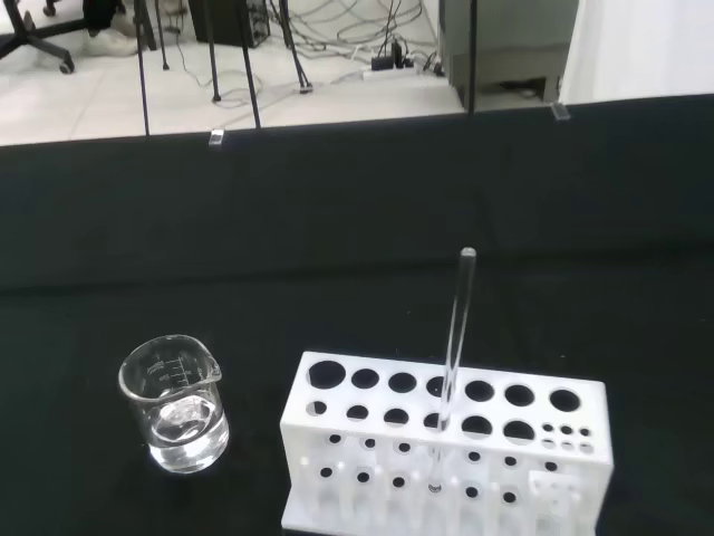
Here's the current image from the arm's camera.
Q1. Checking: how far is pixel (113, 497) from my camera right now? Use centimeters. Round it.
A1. Pixel (113, 497) appears at a camera distance of 55 centimeters.

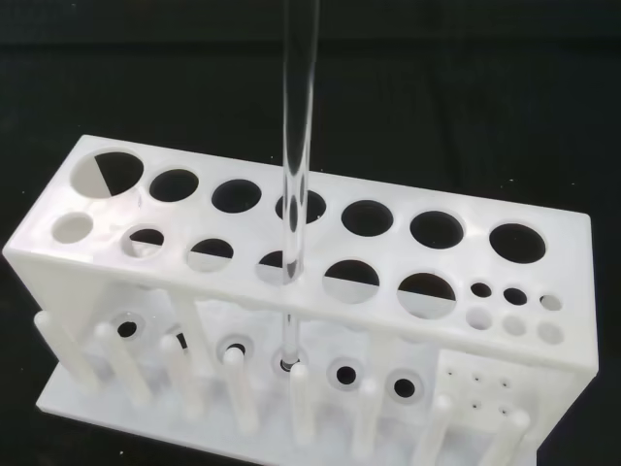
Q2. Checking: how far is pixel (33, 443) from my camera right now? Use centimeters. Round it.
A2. Pixel (33, 443) appears at a camera distance of 28 centimeters.

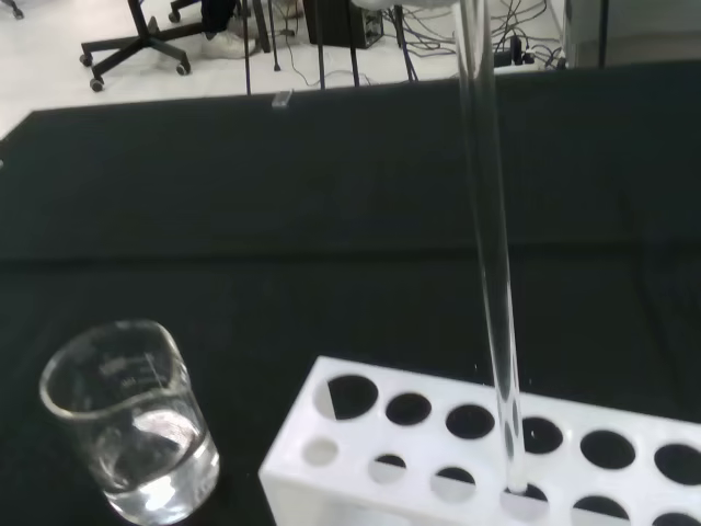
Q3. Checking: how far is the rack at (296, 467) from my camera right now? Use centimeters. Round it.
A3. The rack at (296, 467) appears at a camera distance of 29 centimeters.

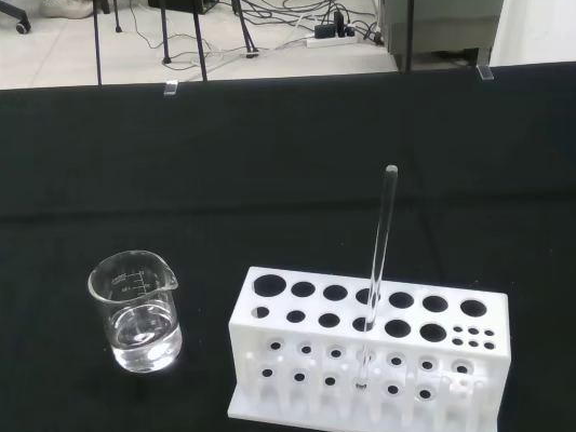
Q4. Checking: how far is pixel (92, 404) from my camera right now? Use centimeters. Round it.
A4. Pixel (92, 404) appears at a camera distance of 60 centimeters.

